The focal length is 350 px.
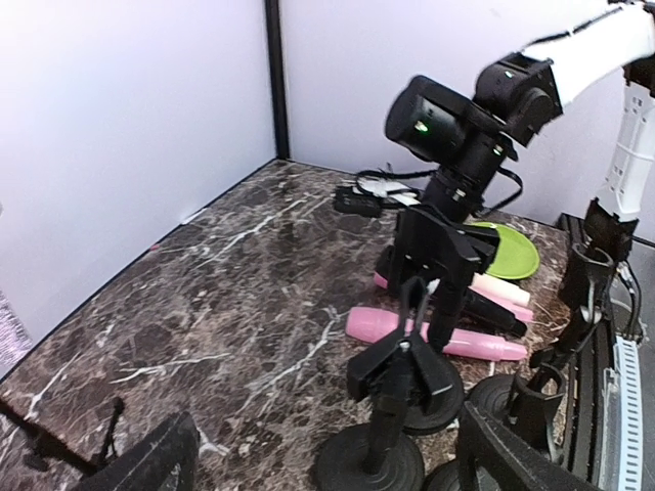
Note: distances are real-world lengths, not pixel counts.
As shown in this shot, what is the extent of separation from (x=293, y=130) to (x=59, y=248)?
2.124ft

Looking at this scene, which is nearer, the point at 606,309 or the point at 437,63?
the point at 606,309

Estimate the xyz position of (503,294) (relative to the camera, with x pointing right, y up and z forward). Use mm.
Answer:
(261, -67, 449)

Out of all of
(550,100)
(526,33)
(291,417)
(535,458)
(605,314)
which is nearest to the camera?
(535,458)

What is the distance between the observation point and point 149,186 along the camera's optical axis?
599 millimetres

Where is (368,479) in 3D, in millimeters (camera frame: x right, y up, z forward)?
(47, -220, 281)

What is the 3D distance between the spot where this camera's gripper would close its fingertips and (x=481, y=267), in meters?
0.182

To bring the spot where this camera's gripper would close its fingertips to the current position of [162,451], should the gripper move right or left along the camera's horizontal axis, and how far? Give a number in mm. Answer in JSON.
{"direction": "left", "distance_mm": 41}

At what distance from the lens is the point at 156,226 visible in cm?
63.8

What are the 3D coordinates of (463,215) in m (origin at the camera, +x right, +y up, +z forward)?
(0.143, 0.032, 0.329)

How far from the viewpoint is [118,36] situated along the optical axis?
433mm

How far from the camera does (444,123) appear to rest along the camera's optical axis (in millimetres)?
277

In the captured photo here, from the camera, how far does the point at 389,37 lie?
0.643 m

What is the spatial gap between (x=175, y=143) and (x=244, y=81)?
236mm

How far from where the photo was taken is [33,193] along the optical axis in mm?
394

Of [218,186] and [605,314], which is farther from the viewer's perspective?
[218,186]

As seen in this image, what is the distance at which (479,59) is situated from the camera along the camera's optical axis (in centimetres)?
57.9

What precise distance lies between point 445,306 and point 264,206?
50.0 centimetres

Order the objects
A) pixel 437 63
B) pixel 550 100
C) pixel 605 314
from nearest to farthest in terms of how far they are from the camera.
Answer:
pixel 550 100 → pixel 605 314 → pixel 437 63

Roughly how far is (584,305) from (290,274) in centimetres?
41.1

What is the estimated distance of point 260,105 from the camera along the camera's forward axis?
816 millimetres

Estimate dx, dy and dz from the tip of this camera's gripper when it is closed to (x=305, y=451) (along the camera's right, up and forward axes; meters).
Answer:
(-0.017, -0.160, 0.232)

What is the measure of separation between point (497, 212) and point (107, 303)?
752 millimetres

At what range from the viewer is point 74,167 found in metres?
0.448

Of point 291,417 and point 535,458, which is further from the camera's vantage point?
point 291,417

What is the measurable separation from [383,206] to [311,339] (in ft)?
0.639

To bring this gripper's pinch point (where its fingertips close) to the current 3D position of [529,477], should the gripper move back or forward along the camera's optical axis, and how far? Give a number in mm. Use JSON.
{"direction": "back", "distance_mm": 40}
